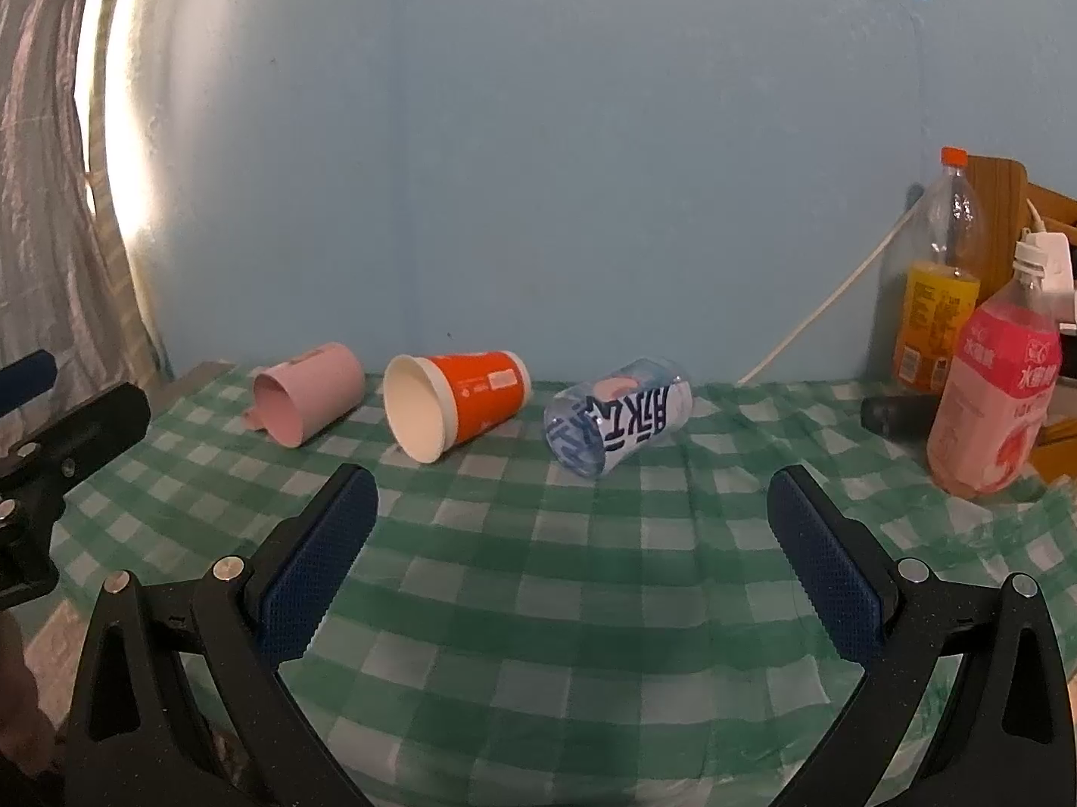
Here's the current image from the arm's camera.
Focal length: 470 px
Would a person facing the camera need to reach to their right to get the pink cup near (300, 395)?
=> yes
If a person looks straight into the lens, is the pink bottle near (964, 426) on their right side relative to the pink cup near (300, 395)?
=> no
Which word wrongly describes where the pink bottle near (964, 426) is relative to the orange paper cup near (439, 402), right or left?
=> left
